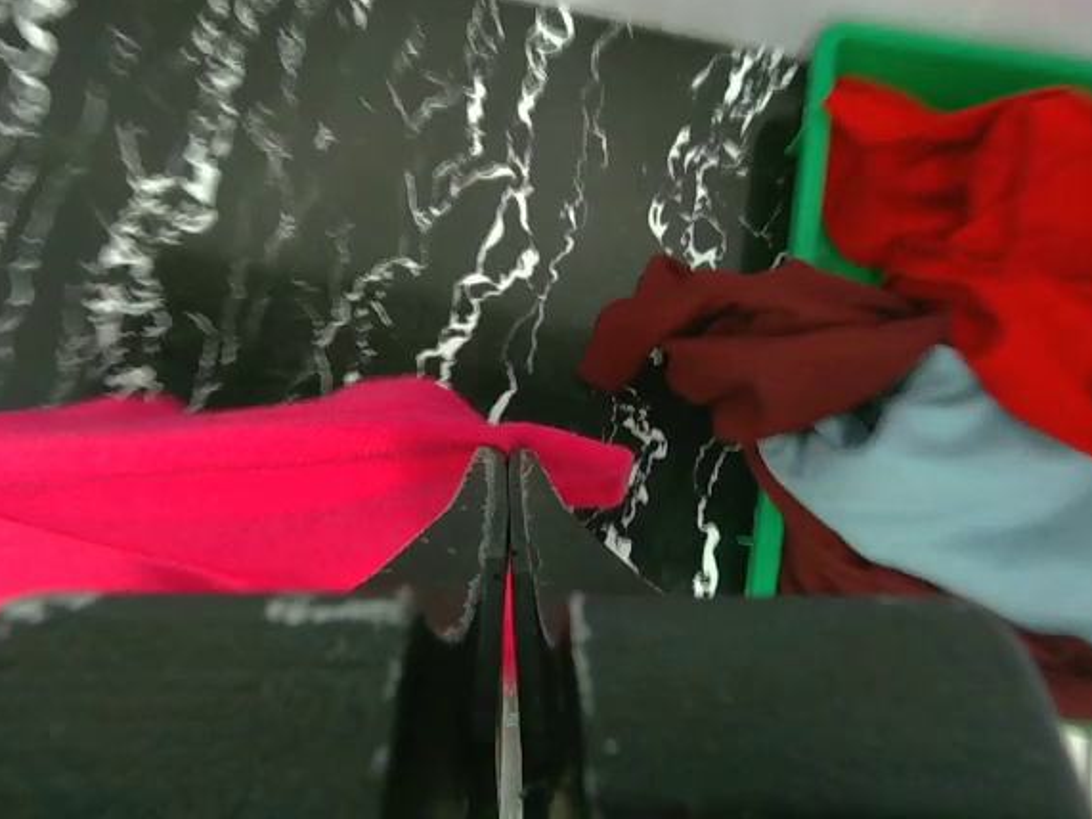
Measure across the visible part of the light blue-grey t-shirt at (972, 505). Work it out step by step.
Physical size ≈ 8.8 cm
Opposite edges: (922, 577), (1028, 427)
Apparent size = sqrt((1028 - 922)^2 + (577 - 427)^2) = 184 px
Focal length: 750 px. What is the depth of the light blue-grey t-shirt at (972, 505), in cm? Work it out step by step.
Depth = focal length * physical size / apparent size = 750 * 8.8 / 184 = 35.9 cm
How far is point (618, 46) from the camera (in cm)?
50.6
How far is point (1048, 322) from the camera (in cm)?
31.8
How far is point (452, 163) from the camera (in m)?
0.490
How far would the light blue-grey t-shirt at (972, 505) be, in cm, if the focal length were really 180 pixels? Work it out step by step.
Depth = focal length * physical size / apparent size = 180 * 8.8 / 184 = 8.6 cm
